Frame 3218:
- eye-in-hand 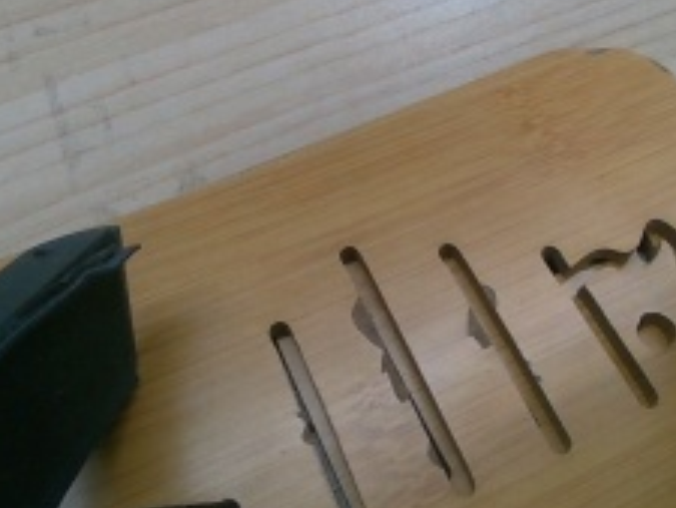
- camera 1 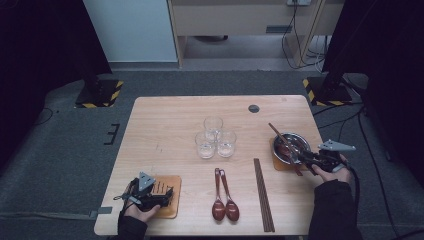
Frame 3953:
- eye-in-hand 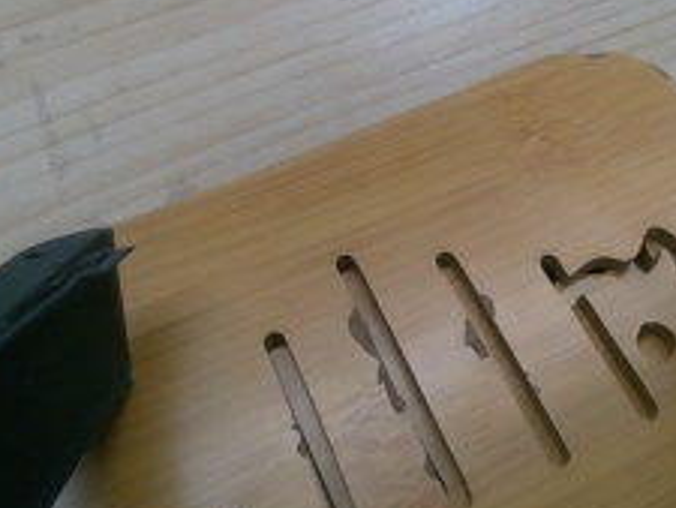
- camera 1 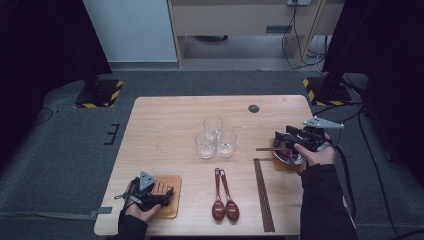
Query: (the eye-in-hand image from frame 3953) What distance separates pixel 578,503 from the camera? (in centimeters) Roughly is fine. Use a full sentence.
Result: Relative to the camera, pixel 578,503 sits at a depth of 9 centimeters.
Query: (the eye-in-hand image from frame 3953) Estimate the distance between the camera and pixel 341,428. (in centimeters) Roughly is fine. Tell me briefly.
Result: Pixel 341,428 is at a depth of 10 centimeters.
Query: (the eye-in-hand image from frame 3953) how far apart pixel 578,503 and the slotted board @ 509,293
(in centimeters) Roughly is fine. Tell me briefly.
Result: From pixel 578,503 to the slotted board @ 509,293 it is 3 centimeters.
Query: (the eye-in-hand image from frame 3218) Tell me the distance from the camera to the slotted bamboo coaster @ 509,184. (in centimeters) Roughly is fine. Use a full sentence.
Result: Measured from the camera, the slotted bamboo coaster @ 509,184 is 11 centimeters away.
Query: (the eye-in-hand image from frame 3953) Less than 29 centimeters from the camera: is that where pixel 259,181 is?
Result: Yes.
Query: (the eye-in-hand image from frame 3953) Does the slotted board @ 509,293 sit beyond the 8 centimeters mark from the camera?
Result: Yes.
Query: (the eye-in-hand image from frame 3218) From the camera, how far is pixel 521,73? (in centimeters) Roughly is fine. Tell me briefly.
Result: The distance from the camera to pixel 521,73 is 13 centimeters.
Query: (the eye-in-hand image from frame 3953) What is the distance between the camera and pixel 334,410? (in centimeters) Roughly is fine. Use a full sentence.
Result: The distance from the camera to pixel 334,410 comes out to 10 centimeters.
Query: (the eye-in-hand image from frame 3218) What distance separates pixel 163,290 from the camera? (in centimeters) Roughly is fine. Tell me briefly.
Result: The distance from the camera to pixel 163,290 is 11 centimeters.
